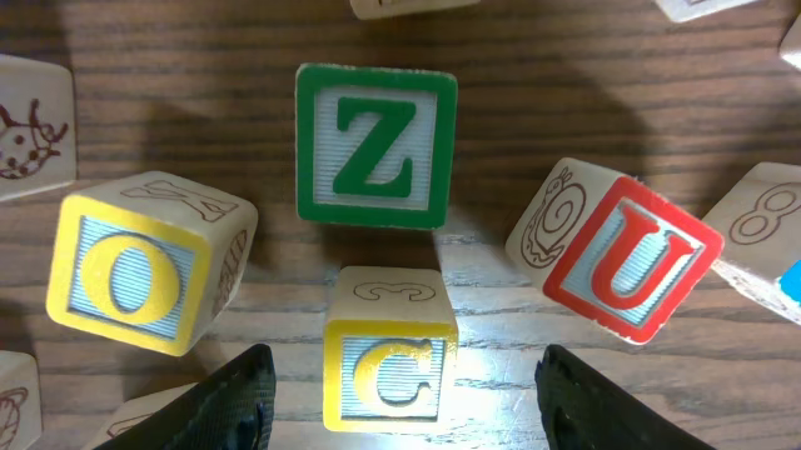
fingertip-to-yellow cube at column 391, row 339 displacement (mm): left by 2, up by 12, back by 3
